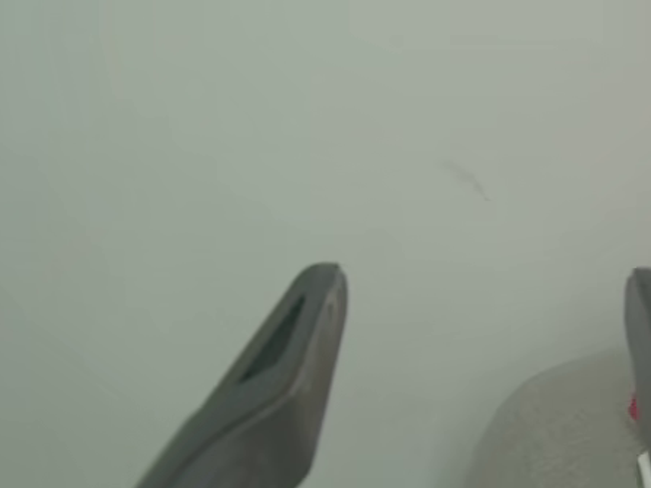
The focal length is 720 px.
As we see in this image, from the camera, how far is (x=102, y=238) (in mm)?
610

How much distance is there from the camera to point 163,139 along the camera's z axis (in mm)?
577

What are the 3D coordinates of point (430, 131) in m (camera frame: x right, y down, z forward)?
(0.080, -0.088, 0.552)

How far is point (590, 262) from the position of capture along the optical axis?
577 millimetres

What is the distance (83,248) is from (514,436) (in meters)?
0.373

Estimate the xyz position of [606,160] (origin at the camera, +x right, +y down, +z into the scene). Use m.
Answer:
(0.225, -0.069, 0.544)

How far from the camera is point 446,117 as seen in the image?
0.547m

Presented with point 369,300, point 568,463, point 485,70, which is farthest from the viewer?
point 369,300

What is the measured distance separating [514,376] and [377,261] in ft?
0.549

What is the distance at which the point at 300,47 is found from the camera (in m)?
0.541

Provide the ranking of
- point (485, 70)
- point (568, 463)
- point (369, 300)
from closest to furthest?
point (568, 463) < point (485, 70) < point (369, 300)

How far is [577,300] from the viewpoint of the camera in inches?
23.30

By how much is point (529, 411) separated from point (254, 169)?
28.3 centimetres

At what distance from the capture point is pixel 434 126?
55.0 centimetres

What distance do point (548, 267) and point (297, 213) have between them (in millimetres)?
213

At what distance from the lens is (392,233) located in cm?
58.6

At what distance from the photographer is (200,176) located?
23.01 inches

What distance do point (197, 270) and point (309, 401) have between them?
0.531 meters

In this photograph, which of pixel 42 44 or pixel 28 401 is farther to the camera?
pixel 28 401

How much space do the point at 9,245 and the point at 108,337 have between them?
10.3 centimetres

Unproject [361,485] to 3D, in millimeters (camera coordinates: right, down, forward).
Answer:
(33, 229, 680)

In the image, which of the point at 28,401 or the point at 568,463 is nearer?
the point at 568,463

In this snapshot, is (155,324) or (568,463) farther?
(155,324)
